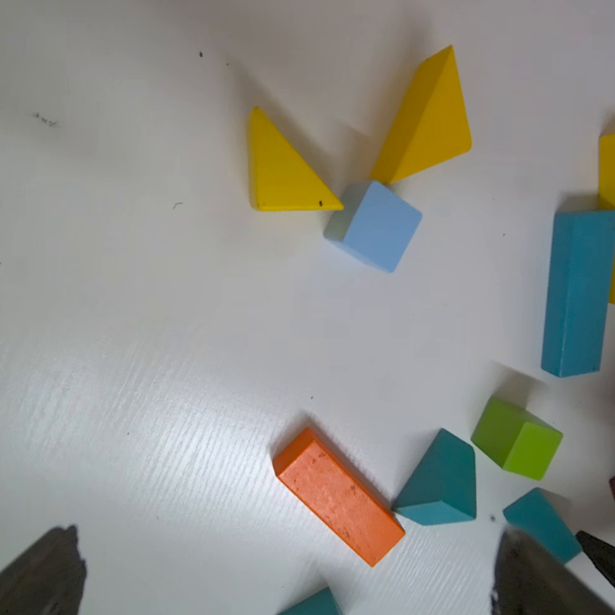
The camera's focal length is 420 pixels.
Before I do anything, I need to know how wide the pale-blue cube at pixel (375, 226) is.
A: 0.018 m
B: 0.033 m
B
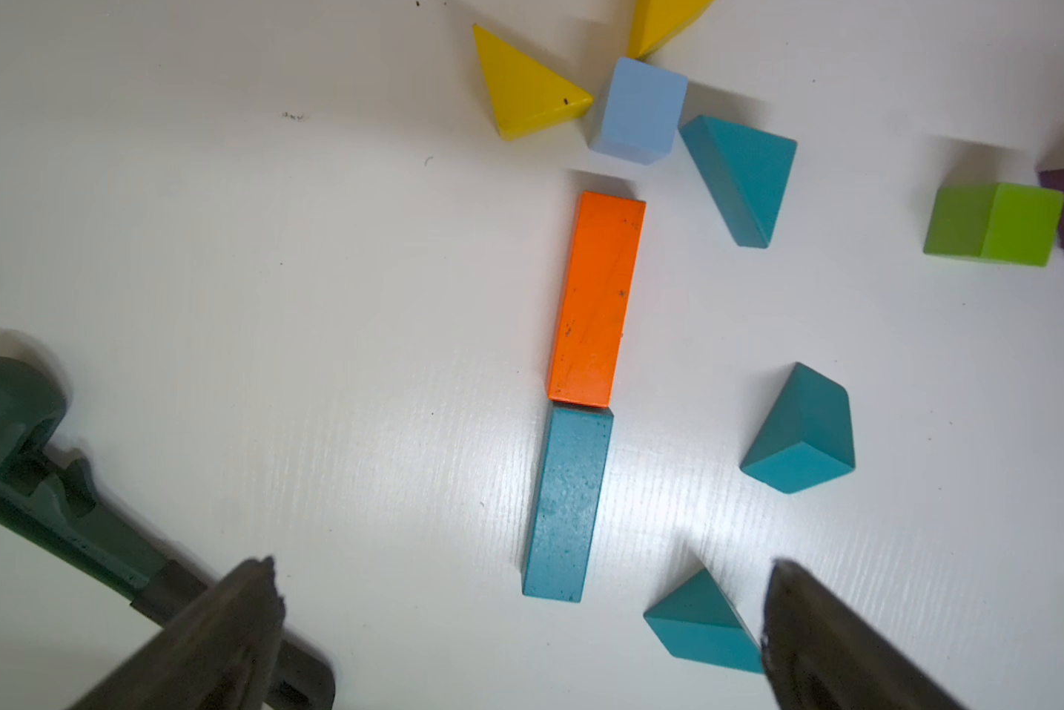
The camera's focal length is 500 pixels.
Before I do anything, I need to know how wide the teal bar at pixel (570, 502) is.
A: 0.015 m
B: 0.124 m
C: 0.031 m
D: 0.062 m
C
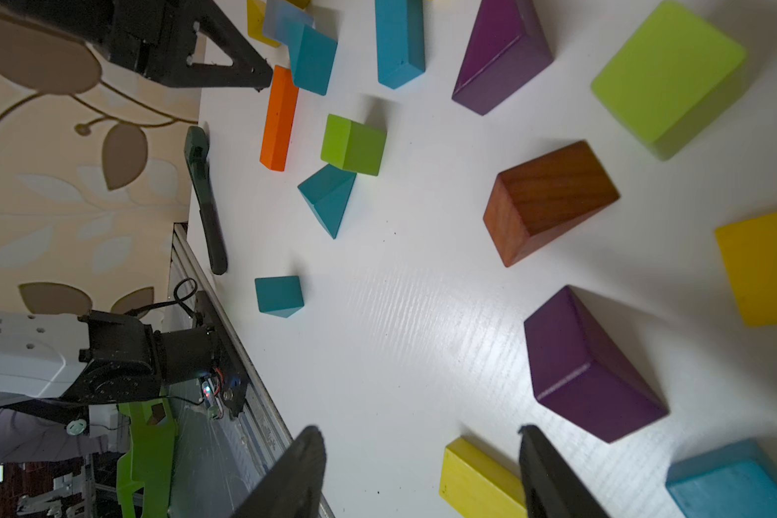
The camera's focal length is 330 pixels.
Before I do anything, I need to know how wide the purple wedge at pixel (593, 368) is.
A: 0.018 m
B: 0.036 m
B
